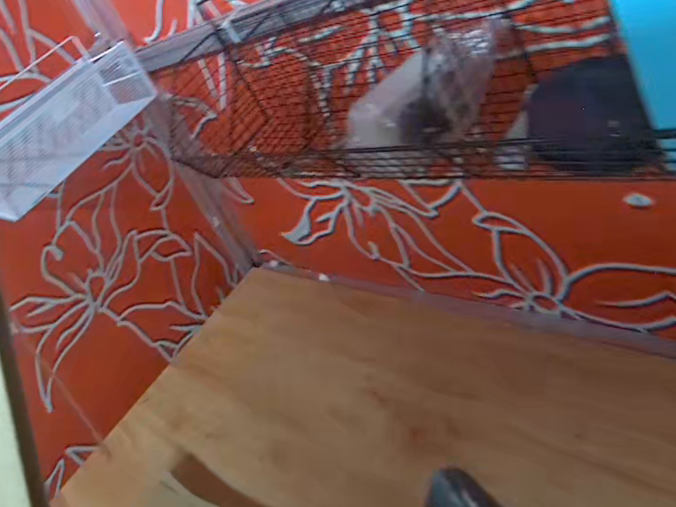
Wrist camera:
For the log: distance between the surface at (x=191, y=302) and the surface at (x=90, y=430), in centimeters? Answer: about 25.0 cm
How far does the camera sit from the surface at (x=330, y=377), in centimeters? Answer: about 78.2 cm
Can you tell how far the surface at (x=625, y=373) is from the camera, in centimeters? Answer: about 63.9 cm
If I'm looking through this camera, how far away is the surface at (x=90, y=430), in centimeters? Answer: about 90.3 cm
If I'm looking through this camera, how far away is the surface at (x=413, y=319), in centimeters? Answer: about 80.0 cm
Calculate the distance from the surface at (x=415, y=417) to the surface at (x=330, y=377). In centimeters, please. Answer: about 13.0 cm
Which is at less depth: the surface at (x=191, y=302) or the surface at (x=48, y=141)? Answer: the surface at (x=48, y=141)
